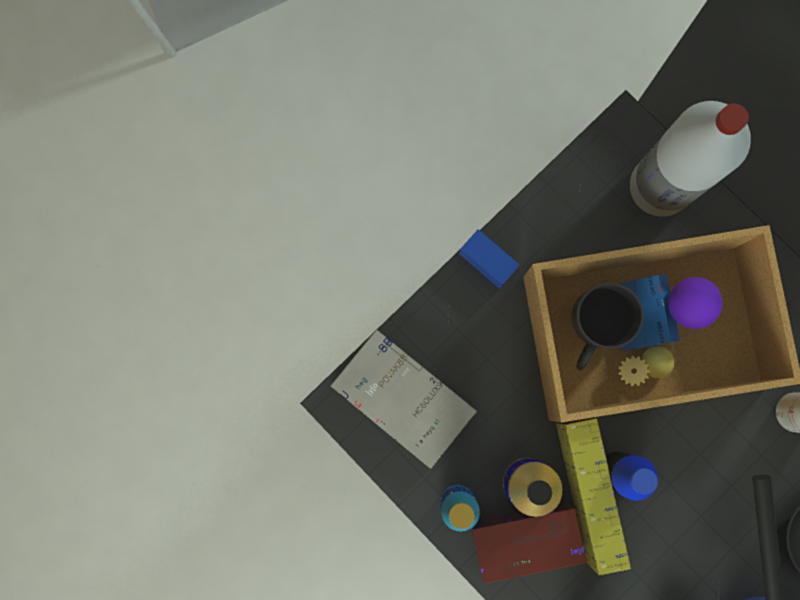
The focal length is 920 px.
> I'd like to know the distance between the mug at column 606, row 319 and the ball at column 695, row 303.
Roughly 0.12 metres.
> I'd like the distance from the camera to the mug at column 606, row 319.
Roughly 1.23 metres from the viewpoint.
> From the camera's viewpoint, is the bottle at column 691, row 157 closer in than the spot at column 50, row 556? Return a boolean.
True
